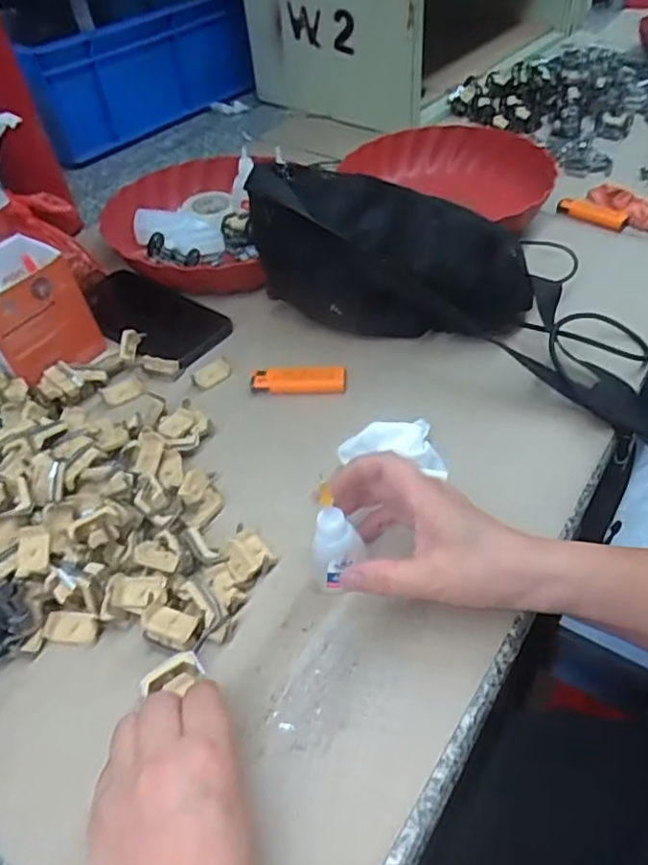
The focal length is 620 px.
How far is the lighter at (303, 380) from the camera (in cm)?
53.3
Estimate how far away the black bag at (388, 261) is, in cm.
56.5
